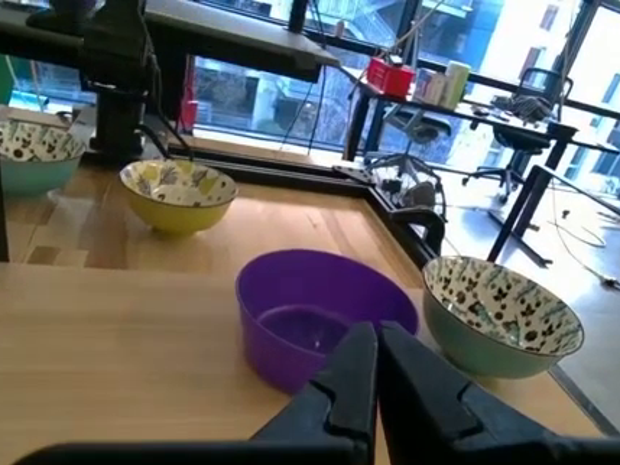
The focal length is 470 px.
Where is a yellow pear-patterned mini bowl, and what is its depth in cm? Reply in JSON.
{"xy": [179, 192], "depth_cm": 53.2}
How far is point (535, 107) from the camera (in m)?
2.995
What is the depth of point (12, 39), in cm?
91.4
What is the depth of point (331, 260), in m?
0.344
